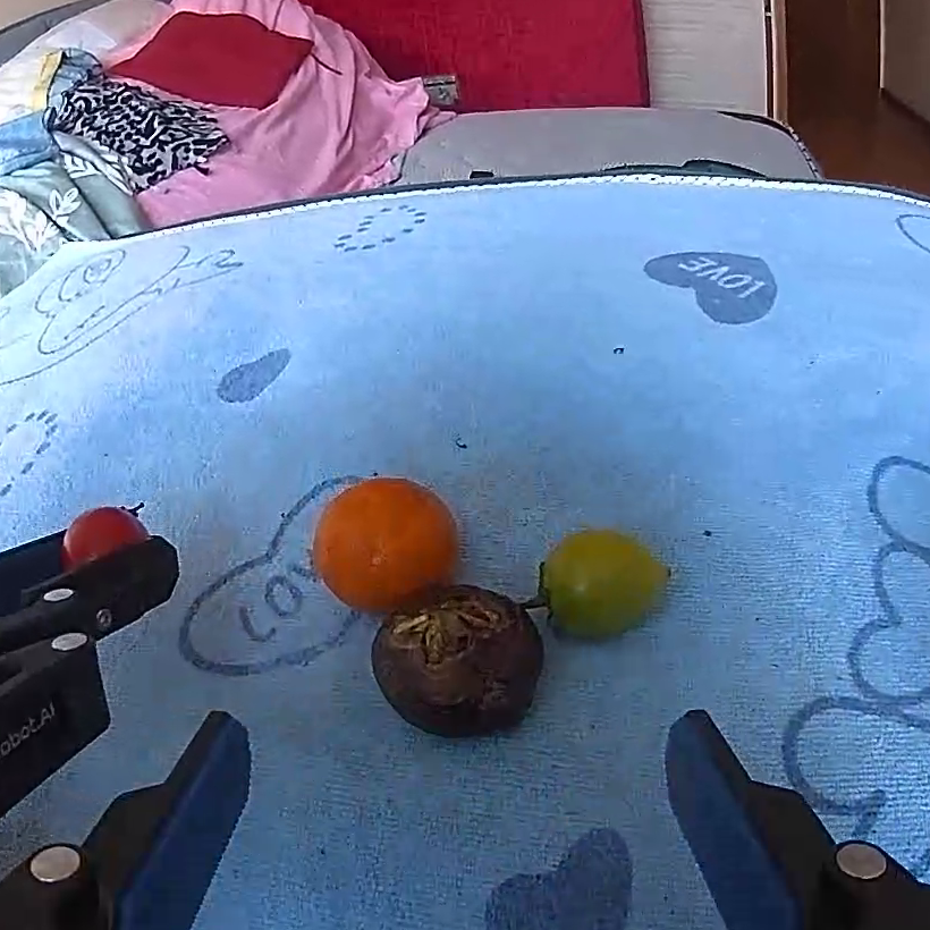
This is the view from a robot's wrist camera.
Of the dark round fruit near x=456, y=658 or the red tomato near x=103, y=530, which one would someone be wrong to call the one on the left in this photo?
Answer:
the dark round fruit
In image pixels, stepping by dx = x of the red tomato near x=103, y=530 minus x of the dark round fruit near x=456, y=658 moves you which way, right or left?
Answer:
left
